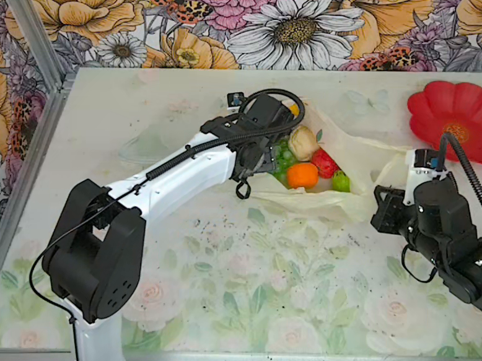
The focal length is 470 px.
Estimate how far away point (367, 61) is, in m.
1.260
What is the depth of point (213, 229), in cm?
95.9
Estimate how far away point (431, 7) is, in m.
1.121
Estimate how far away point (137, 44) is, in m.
1.208
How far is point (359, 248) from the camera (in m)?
0.935
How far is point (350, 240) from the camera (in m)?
0.946
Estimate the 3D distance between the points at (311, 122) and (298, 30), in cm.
31.5
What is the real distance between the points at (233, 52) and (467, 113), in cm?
60.4
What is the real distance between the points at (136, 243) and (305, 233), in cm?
52.3
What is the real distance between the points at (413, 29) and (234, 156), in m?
0.736
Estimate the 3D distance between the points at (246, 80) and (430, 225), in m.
0.713
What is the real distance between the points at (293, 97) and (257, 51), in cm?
44.6
